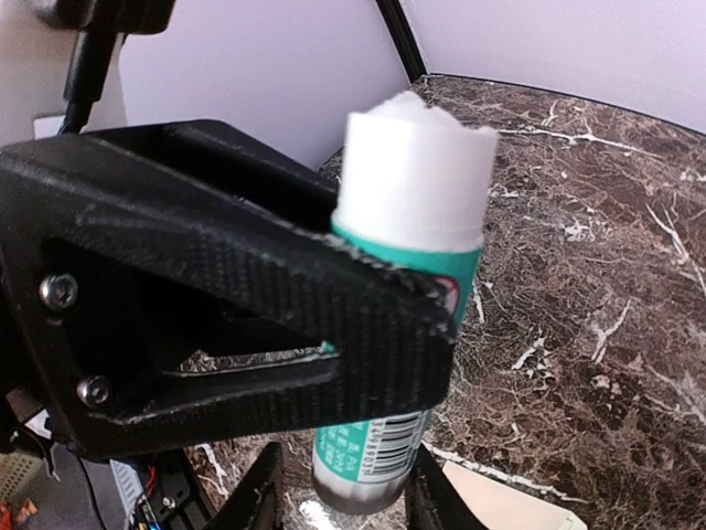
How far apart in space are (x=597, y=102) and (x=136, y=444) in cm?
62.1

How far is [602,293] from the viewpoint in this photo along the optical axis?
0.290 meters

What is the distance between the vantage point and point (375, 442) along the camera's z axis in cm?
6.3

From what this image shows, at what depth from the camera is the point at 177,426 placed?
0.061 metres

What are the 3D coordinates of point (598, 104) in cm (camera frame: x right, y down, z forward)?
(36.5, -23.0, 42.1)

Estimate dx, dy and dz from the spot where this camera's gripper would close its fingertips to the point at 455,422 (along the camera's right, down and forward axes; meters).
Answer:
(0.093, 0.078, 0.195)

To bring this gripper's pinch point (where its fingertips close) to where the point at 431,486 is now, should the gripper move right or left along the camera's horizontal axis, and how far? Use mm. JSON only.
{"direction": "right", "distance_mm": 19}

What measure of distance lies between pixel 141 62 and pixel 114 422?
1.647 feet

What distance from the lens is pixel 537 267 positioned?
337 mm

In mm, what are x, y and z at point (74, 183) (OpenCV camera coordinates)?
(-39, -12, 45)

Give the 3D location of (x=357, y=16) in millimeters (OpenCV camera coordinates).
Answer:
(27, -442, 570)

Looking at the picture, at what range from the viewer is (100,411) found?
0.060 metres

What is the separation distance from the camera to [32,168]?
4.4cm

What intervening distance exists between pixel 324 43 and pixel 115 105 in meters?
0.562

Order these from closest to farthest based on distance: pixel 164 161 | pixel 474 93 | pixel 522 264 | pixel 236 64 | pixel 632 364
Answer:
1. pixel 164 161
2. pixel 632 364
3. pixel 522 264
4. pixel 236 64
5. pixel 474 93

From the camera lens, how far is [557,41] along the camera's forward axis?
0.421 meters

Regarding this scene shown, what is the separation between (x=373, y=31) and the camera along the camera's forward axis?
23.62 inches

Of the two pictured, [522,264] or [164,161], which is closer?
[164,161]

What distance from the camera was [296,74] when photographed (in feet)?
1.789

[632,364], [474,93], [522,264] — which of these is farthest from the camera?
[474,93]

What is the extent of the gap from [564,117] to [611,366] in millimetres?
350

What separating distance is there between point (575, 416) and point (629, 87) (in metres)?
0.451

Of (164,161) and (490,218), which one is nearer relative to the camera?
(164,161)

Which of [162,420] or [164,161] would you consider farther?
[164,161]

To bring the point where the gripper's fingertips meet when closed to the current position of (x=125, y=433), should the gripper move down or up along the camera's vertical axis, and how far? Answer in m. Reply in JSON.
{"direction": "up", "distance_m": 0.019}

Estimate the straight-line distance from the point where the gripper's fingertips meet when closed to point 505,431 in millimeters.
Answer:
231
